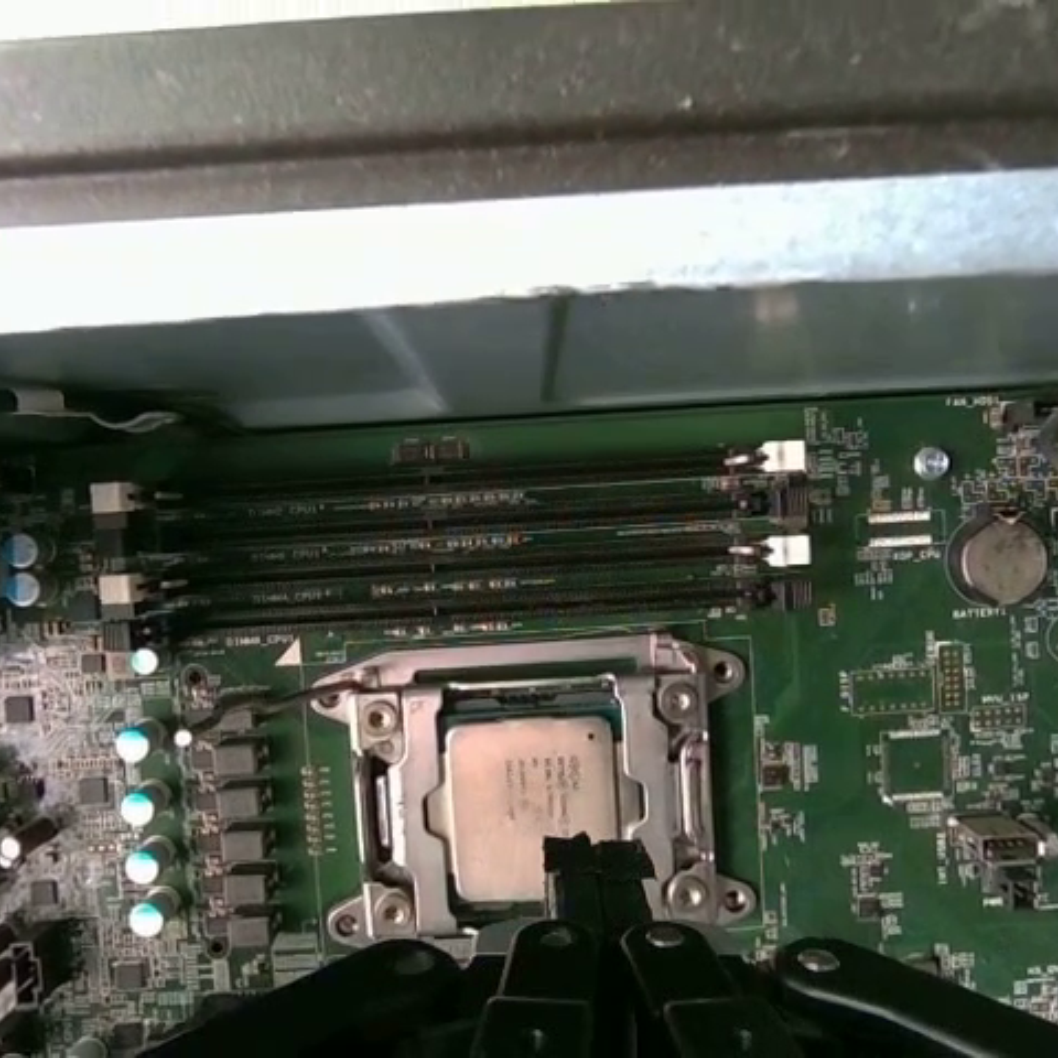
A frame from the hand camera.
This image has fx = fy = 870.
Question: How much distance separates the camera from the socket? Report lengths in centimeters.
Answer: 20.1 cm

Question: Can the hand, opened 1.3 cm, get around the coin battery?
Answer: no

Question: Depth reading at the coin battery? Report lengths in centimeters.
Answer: 20.2 cm

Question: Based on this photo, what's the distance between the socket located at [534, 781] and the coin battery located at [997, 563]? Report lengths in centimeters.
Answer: 11.9 cm

